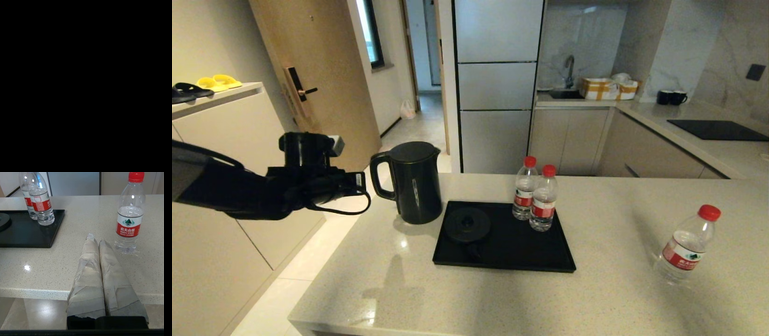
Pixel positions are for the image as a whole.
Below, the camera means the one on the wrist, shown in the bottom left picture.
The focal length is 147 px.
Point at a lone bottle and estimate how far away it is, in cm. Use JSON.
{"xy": [129, 215], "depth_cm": 33.7}
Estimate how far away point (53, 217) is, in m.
0.548
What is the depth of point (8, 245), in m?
0.459
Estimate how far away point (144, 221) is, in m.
0.544
